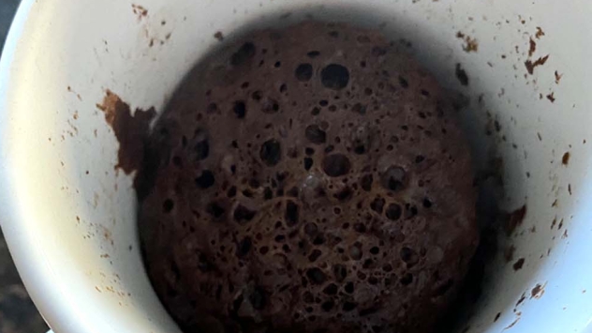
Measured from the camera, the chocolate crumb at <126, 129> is 190 mm away.
